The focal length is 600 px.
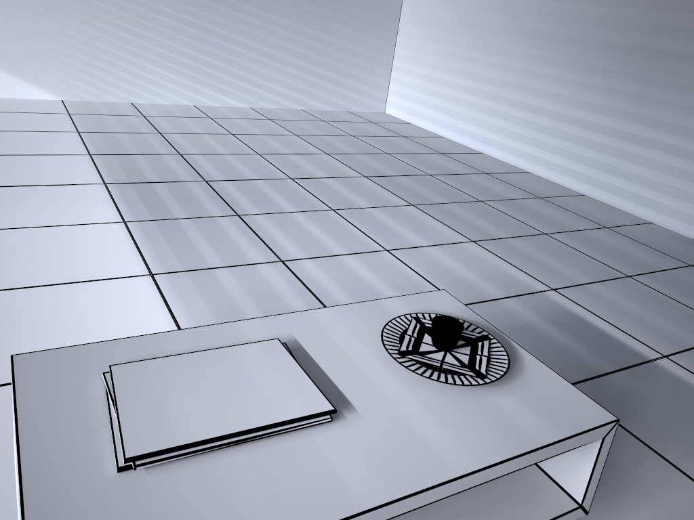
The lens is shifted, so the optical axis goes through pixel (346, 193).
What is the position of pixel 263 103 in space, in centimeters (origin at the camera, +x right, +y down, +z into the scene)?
(-89, -96, 641)

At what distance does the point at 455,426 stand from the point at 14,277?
74.5 inches

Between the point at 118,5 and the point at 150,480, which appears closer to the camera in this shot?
the point at 150,480

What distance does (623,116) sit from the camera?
450 cm

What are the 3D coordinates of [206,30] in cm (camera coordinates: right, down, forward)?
(-138, -160, 585)

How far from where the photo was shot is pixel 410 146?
221 inches

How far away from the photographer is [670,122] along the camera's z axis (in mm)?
4192

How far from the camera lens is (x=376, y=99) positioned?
23.3 feet

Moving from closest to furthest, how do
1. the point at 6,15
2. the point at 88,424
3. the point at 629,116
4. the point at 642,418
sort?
the point at 88,424 → the point at 642,418 → the point at 629,116 → the point at 6,15

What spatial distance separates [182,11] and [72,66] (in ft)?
3.68

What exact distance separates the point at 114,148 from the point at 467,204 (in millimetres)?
2510

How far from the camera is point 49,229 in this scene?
281cm

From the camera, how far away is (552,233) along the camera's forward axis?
3791mm

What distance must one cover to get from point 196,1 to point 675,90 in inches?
165

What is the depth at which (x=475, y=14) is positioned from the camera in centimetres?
582

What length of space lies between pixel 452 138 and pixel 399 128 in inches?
23.2

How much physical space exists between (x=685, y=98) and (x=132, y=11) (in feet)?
15.1

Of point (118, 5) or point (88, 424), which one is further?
point (118, 5)

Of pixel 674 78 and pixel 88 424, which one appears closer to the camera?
pixel 88 424

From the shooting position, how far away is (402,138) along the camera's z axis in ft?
19.4

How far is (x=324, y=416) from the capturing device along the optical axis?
1.21 m

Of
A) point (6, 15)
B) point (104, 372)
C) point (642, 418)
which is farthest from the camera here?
point (6, 15)

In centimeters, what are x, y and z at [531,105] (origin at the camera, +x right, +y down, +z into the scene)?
(162, -77, 527)
